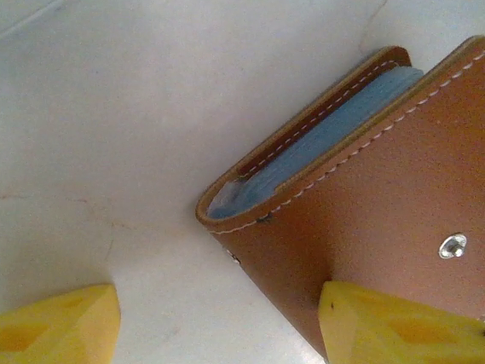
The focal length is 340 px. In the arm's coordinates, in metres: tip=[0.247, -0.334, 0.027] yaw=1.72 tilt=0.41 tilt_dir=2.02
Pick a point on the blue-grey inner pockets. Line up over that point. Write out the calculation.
Blue-grey inner pockets: pixel (323, 136)
Going straight down, the gripper lands at: (206, 280)
Error right in the image ≈ 0.028 m
Error up in the image ≈ 0.044 m
Image right, in the arm's axes = (cos(yaw), sin(yaw)) = (cos(1.72), sin(1.72)) = (-0.149, 0.989)
Image up, in the arm's axes = (-sin(yaw), cos(yaw)) = (-0.989, -0.149)
Move = error right × image right + error up × image up = 0.028 × (-0.149, 0.989) + 0.044 × (-0.989, -0.149) = (-0.048, 0.021) m
Goal = tip + move = (0.247, -0.334) + (-0.048, 0.021) = (0.199, -0.313) m
Length of the move = √((-0.048)² + 0.021²) = 0.052 m
Lined up before moving (within 0.02 m)? 0.052 ≥ 0.02, so no
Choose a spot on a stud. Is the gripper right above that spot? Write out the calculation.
Stud: pixel (453, 245)
Going straight down, the gripper lands at: (206, 280)
Error right in the image ≈ 0.065 m
Error up in the image ≈ 0.011 m
Image right, in the arm's axes = (cos(yaw), sin(yaw)) = (cos(1.72), sin(1.72)) = (-0.149, 0.989)
Image up, in the arm's axes = (-sin(yaw), cos(yaw)) = (-0.989, -0.149)
Move = error right × image right + error up × image up = 0.065 × (-0.149, 0.989) + 0.011 × (-0.989, -0.149) = (-0.021, 0.063) m
Goal = tip + move = (0.247, -0.334) + (-0.021, 0.063) = (0.226, -0.271) m
Length of the move = √((-0.021)² + 0.063²) = 0.066 m
Lined up (within 0.02 m)? 0.066 ≥ 0.02, so no
